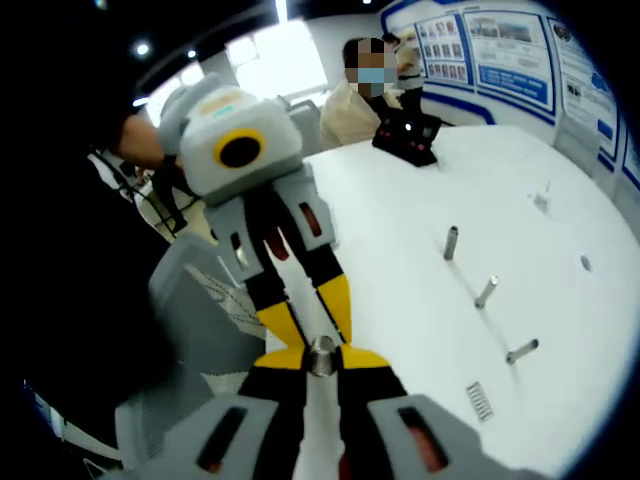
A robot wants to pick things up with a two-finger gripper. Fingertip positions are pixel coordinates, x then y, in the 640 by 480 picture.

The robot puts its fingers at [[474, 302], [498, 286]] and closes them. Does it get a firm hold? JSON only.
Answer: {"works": true}

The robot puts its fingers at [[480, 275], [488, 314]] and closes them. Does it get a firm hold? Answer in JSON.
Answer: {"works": true}

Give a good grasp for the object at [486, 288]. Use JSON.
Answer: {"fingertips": [[476, 285], [496, 300]]}

